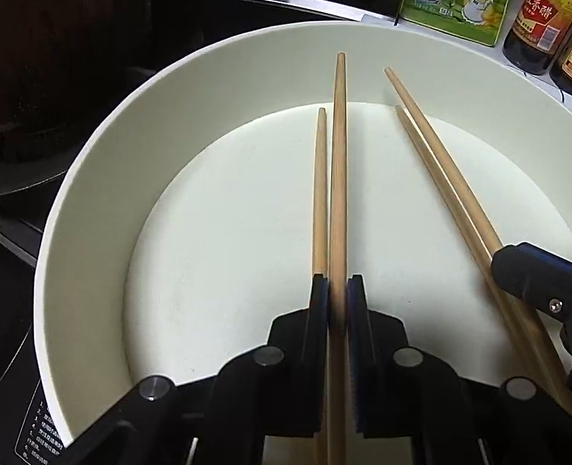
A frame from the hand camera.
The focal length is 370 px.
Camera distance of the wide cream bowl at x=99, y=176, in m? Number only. 0.140
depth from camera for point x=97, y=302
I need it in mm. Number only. 137
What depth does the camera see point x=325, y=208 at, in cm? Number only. 18.5
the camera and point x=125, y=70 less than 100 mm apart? No
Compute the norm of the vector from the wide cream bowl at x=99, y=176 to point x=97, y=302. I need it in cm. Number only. 5.2
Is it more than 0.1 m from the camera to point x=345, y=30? Yes
